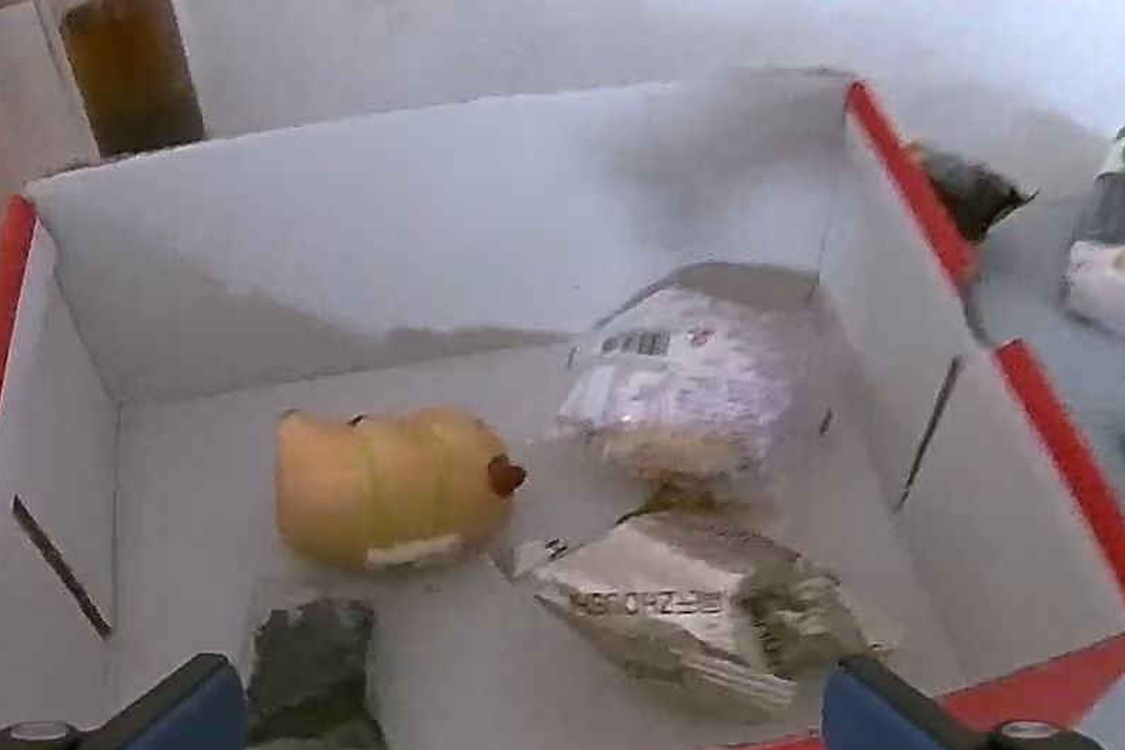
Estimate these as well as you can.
Using the plush toy as the origin, is the foil packet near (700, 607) up or down along the image's vertical axis?
down
Which side of the image would the plush toy move toward on its way to the foil packet, the left or the right?
right
With the gripper camera view in mind, would the plush toy be wider than 20 mm? Write 1 for yes and 0 for no.
1
